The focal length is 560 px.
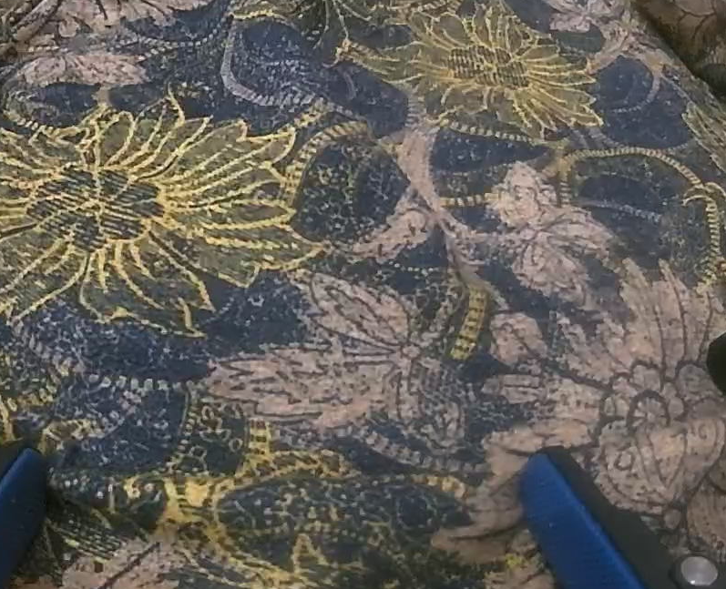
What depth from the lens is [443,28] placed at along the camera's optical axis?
212mm

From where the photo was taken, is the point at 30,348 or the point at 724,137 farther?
the point at 724,137

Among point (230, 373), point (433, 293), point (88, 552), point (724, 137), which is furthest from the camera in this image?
point (724, 137)

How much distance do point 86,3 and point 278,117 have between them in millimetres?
103

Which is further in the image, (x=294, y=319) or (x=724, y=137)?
(x=724, y=137)

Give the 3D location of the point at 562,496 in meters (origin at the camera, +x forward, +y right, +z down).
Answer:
(0.093, 0.037, 0.036)

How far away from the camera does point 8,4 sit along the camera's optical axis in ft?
0.56

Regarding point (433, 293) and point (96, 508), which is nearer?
point (96, 508)

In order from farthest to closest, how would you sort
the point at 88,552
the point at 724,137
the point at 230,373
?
the point at 724,137 → the point at 230,373 → the point at 88,552

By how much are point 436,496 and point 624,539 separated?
0.124ft

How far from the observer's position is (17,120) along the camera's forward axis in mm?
139

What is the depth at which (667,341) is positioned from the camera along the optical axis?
0.15 m

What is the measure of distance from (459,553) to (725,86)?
0.28 m

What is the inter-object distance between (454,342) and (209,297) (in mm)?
56

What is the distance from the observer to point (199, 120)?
147mm

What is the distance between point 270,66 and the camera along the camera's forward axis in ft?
0.54

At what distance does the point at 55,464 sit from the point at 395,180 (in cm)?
10.8

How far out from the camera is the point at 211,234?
12.8cm

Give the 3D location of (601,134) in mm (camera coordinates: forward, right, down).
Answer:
(196, 93, -60)

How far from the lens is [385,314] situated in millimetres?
126

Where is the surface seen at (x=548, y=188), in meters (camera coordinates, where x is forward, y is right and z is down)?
(0.169, 0.059, -0.033)

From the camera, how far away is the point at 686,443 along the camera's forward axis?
115 millimetres

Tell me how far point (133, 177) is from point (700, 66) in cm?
29.0
